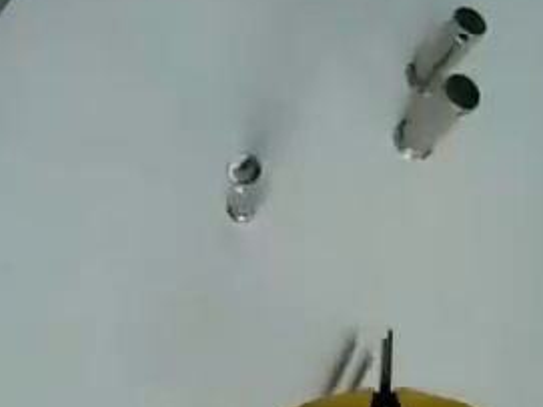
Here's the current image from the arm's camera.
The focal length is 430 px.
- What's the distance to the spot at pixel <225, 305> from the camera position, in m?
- Around 0.211 m.
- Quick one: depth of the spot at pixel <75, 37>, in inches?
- Depth: 9.5 in.
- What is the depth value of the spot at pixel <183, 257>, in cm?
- 21.6 cm, roughly.
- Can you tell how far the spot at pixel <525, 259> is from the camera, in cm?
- The camera is 22.6 cm from the spot at pixel <525, 259>.
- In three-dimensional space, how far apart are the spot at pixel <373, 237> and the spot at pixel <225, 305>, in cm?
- Best guess: 8.7 cm.
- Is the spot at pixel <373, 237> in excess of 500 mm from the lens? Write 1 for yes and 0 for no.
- 0
